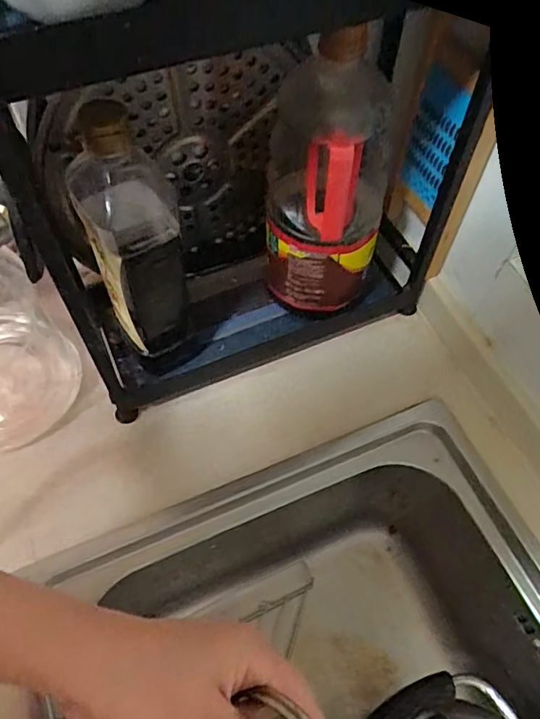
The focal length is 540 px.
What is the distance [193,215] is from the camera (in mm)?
586

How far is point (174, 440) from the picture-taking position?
21.63 inches

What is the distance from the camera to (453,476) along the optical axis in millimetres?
546

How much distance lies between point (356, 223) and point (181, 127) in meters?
0.183

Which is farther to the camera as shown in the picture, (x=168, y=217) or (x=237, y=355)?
(x=237, y=355)

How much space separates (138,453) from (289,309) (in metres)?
0.224

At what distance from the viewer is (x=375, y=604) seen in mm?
661

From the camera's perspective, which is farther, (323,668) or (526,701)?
(323,668)

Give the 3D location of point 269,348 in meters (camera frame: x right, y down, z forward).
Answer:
(0.000, -0.012, 0.581)

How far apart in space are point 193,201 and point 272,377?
20.4 cm

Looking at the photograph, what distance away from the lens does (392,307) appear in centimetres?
61.8

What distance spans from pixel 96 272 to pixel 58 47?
30.8 centimetres

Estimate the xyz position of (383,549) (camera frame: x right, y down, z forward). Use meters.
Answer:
(0.141, 0.237, 0.678)

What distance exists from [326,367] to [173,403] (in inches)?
6.73

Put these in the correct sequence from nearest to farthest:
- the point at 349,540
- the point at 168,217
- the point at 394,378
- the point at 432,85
the point at 168,217 → the point at 432,85 → the point at 394,378 → the point at 349,540

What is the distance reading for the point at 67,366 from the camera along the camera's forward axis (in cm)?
58.2

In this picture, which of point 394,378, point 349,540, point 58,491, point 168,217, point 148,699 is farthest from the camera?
point 349,540

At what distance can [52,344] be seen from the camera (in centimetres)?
59.3

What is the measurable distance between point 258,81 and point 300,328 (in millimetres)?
245

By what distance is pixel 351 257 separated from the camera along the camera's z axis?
1.748 ft

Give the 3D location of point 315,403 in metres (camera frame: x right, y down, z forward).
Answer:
(0.049, 0.046, 0.574)

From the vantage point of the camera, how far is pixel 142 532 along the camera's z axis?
501 millimetres

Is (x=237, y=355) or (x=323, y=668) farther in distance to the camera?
(x=323, y=668)
